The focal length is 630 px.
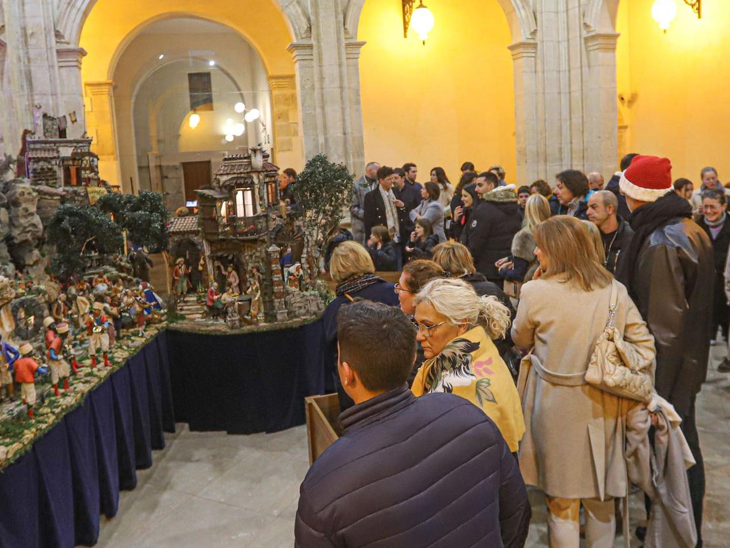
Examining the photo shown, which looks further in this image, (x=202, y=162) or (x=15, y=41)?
(x=202, y=162)

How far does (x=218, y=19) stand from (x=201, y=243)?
1015 cm

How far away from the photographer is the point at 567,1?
1168cm

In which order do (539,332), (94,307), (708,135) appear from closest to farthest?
1. (539,332)
2. (94,307)
3. (708,135)

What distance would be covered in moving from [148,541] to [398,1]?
13.0m

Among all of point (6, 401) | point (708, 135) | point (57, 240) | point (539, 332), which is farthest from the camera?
point (708, 135)

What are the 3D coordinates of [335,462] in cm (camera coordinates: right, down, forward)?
(-7, 44, 156)

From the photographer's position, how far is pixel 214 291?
556 cm

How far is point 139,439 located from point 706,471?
4.02 meters

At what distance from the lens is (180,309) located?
5.77m

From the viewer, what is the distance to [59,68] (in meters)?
9.75

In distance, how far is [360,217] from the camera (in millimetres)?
9686

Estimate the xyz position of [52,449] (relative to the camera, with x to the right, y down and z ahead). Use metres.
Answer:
(-1.66, 0.92, 3.48)

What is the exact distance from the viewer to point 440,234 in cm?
839

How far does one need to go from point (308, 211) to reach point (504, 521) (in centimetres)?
602

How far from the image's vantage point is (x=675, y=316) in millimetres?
3097

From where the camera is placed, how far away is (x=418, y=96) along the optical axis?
14762 millimetres

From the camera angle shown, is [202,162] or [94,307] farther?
[202,162]

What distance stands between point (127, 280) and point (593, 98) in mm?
9532

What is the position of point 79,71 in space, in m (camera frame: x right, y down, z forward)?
(-4.59, -3.28, 9.90)

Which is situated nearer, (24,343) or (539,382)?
(539,382)

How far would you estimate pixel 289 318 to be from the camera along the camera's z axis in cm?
541

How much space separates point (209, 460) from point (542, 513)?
2432 mm
